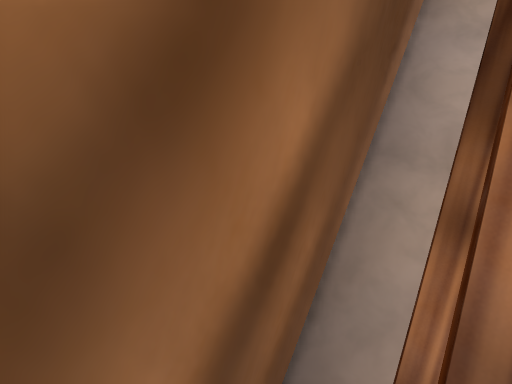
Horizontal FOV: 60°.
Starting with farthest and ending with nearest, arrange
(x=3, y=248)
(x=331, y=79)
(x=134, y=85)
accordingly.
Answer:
(x=331, y=79) → (x=134, y=85) → (x=3, y=248)

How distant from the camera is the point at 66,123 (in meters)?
0.25

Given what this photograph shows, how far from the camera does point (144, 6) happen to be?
28.3cm

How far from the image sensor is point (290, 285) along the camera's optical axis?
1050 millimetres

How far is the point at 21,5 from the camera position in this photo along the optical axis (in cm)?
20.4

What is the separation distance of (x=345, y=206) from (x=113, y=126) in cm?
140.0

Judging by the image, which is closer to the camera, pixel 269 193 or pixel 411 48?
pixel 269 193

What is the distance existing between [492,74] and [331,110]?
21.65 inches

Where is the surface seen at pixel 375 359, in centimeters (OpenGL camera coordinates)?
(38.1, -53.4, -141.3)

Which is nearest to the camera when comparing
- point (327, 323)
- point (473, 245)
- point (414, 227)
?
point (473, 245)

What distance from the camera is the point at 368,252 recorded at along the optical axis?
1.58 metres

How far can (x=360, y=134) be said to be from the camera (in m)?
1.43

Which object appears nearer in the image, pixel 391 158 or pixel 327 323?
pixel 327 323

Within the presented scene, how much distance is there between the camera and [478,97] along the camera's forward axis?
1134 mm

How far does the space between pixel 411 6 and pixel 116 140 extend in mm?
1732

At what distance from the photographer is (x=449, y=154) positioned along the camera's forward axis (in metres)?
1.73

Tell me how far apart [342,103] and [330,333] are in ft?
2.70

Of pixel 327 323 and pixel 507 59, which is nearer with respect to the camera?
pixel 507 59

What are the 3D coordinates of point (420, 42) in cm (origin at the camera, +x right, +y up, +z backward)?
(74.9, 68.1, -202.0)

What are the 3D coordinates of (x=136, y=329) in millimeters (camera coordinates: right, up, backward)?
(-108, -124, -399)

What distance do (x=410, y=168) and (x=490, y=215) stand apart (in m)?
1.28

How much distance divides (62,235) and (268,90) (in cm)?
32.9

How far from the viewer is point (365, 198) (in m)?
1.69
